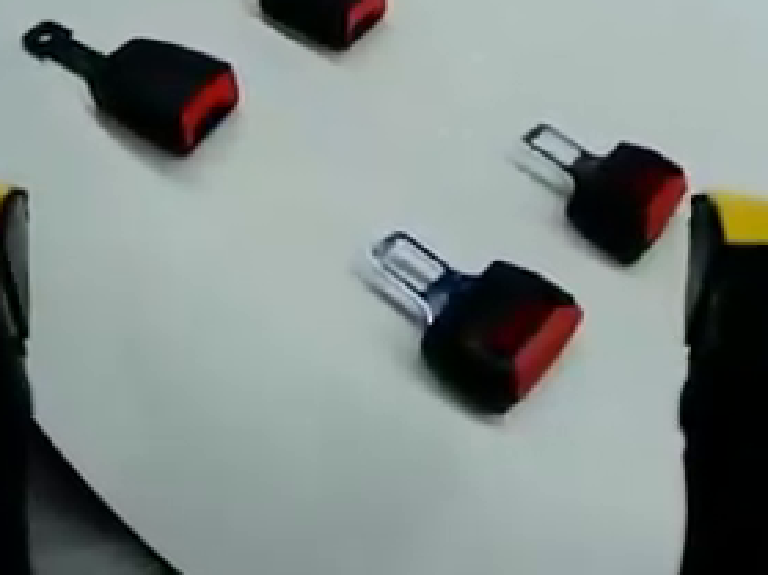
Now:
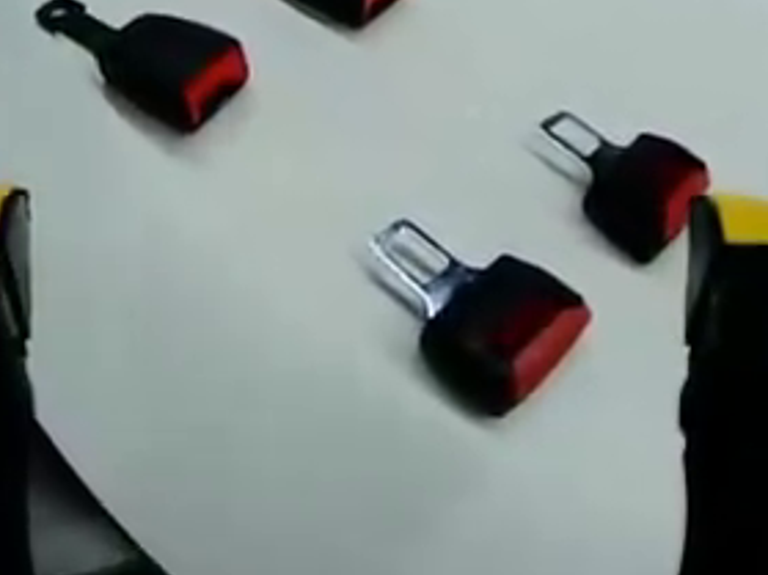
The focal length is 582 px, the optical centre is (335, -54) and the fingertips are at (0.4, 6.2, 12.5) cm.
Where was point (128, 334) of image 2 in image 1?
[130, 349]
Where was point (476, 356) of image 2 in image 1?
[477, 357]
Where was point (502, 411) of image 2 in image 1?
[504, 408]
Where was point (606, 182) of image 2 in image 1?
[588, 190]
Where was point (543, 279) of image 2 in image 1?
[537, 283]
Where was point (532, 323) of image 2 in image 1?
[529, 324]
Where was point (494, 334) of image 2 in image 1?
[492, 336]
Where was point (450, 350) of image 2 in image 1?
[451, 352]
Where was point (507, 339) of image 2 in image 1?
[506, 340]
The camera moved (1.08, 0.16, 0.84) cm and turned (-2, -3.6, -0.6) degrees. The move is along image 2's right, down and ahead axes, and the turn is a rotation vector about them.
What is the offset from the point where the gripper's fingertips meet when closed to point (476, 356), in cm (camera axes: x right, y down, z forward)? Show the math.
In image 1: (477, 357)
Lens distortion: large, but it has little effect on this depth
With the camera's turn undone = (477, 357) rotated by (2, 3.6, 0.6) degrees = (508, 336)
Shift in x = 508 − 476 = 32 px
Pixels from centre = 508 − 335 = 173 px
Depth = (focal length × move right − pixels from centre × move ahead) ÷ shift = (582 × 1.08 − 173 × 0.84) ÷ 32 = (628.56 − 145.32) ÷ 32 = 483.24 ÷ 32 = 15.1 cm
Right of the camera ≈ 4.6 cm
Down from the camera ≈ 13.4 cm
Offset = (right, down, depth) − fingertips = (4.6, 13.4, 15.1) − (0.4, 6.2, 12.5) = (4.2, 7.2, 2.6) cm
Is that point where the fingertips would close? no
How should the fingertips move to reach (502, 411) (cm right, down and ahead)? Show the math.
In image 1: (504, 408)
Lens distortion: large, but it has little effect on this depth
With the camera's turn undone = (504, 408) rotated by (2, 3.6, 0.6) degrees = (535, 386)
Shift in x = 535 − 502 = 33 px
Pixels from centre = 535 − 335 = 200 px
Depth = (focal length × move right − pixels from centre × move ahead) ÷ shift = (582 × 1.08 − 200 × 0.84) ÷ 33 = (628.56 − 168) ÷ 33 = 460.56 ÷ 33 = 14.0 cm
Right of the camera ≈ 5.5 cm
Down from the camera ≈ 15.4 cm
Offset = (right, down, depth) − fingertips = (5.5, 15.4, 14.0) − (0.4, 6.2, 12.5) = (5.1, 9.2, 1.5) cm
Is that point where the fingertips would close? no
